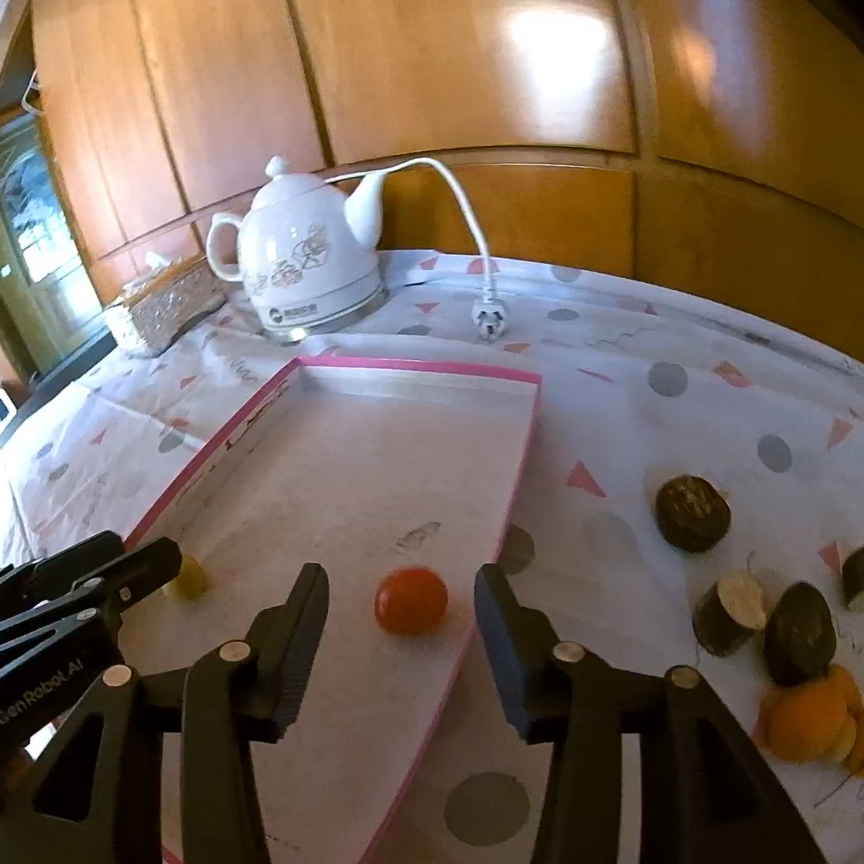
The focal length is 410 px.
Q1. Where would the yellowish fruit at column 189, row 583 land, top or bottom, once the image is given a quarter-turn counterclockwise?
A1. bottom

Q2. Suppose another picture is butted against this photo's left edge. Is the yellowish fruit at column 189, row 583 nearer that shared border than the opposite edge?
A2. yes

